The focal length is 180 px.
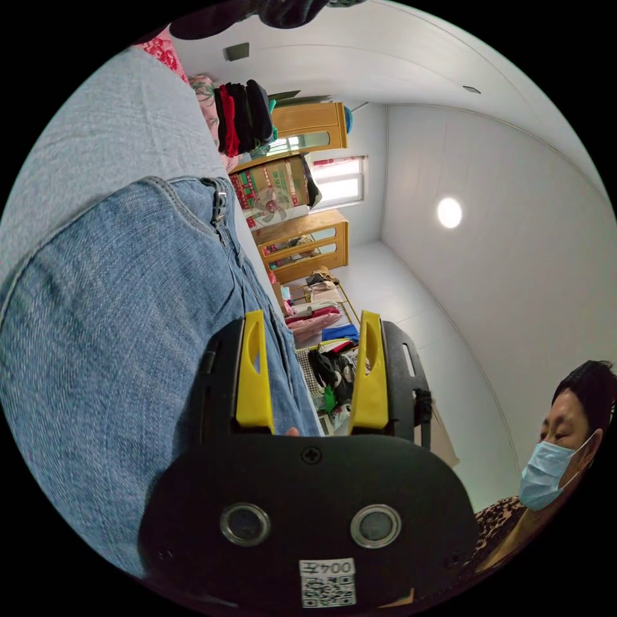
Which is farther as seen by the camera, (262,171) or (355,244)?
(355,244)

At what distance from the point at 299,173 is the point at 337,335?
7.656 feet

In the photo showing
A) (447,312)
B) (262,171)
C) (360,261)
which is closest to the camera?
(262,171)

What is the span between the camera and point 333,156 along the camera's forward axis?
8.383 ft

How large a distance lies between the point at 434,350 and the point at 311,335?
82.46 inches

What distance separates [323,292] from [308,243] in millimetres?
1077

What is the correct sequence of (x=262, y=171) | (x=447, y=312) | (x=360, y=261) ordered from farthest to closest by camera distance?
(x=360, y=261) > (x=447, y=312) > (x=262, y=171)

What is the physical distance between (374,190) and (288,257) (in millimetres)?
2433

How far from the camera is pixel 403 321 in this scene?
3009mm

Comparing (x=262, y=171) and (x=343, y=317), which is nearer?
(x=262, y=171)

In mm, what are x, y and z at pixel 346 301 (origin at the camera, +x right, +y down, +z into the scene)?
(635, -240, 3337)

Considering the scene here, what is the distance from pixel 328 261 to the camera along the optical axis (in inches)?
146.03

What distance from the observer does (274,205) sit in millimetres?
1886

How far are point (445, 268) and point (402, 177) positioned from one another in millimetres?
1925

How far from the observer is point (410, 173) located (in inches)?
94.93

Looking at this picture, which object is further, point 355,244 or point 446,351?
point 355,244

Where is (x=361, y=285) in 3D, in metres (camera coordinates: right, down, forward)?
(0.991, -0.574, 3.569)

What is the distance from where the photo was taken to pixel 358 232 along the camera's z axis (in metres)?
4.09

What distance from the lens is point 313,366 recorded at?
167.4cm

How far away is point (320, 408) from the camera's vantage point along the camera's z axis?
6.024 feet

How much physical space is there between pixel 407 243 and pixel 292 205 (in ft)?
8.95

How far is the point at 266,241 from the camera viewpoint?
297.6 cm

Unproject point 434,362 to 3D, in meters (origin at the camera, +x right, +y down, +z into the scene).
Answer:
(1.990, 0.790, 2.509)
